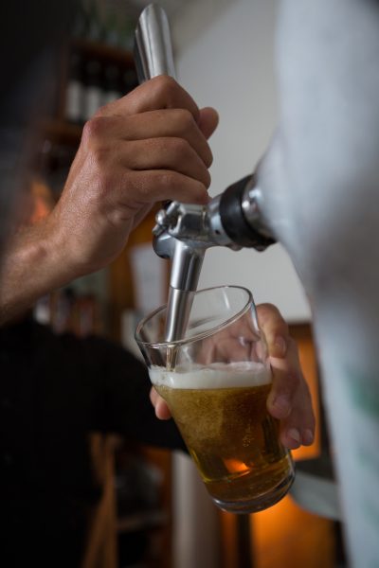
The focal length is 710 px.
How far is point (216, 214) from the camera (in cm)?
44.2
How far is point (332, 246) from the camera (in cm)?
37.3
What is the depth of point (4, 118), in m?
0.354
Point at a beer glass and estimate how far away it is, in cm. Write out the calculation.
Position in the image: (221, 398)
Opposite edges: (194, 293), (257, 509)
Size in the image = √((257 − 194)² + (509 − 293)²) = 225 px
Real size ≈ 15.1 cm
Depth = focal length × real size ÷ size in the image = 710 × 15.1 ÷ 225 = 47.6 cm
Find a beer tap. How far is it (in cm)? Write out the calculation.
Position in the image: (194, 220)
Opposite edges: (154, 4), (183, 336)
Size in the image = √((183 − 154)² + (336 − 4)²) = 333 px
Real size ≈ 21.1 cm
Depth = focal length × real size ÷ size in the image = 710 × 21.1 ÷ 333 = 45.0 cm
